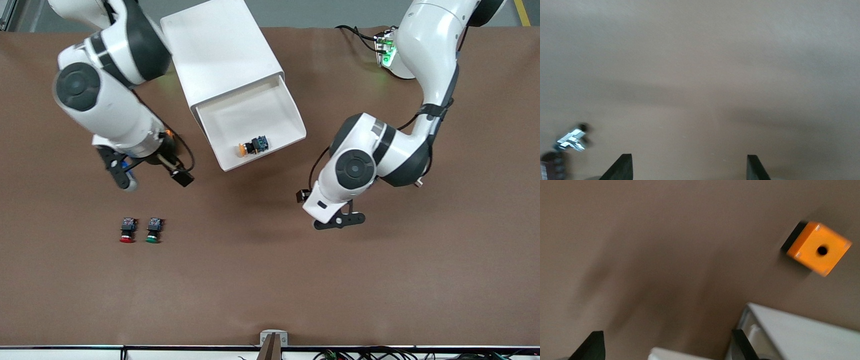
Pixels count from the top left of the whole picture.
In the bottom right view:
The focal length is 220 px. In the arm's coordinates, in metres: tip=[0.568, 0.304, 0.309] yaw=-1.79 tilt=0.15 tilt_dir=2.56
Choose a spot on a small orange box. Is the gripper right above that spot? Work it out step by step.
Small orange box: at (817, 247)
Where the gripper would land: (683, 246)
Gap right in the picture ≈ 0.250 m
Gap up in the picture ≈ 0.010 m
Picture right, in the arm's axes = (cos(yaw), sin(yaw)) = (cos(-1.79), sin(-1.79)) = (-0.217, -0.976)
Picture up, in the arm's axes = (-sin(yaw), cos(yaw)) = (0.976, -0.217)
Move = gap right × picture right + gap up × picture up = 0.250 × (-0.217, -0.976) + 0.010 × (0.976, -0.217) = (-0.044, -0.246) m
New position = tip + move = (0.568, 0.304) + (-0.044, -0.246) = (0.524, 0.058) m
Distance to move = √((-0.044)² + (-0.246)²) = 0.250 m
Lined up (within 0.02 m)? 0.250 ≥ 0.02, so no
